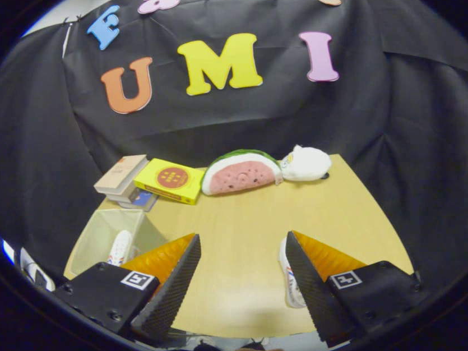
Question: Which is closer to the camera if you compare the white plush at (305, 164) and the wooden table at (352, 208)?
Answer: wooden table

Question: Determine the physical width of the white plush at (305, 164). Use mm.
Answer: 201

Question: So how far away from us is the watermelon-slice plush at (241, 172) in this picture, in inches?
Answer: 25.1

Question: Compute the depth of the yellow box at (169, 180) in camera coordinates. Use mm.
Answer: 657

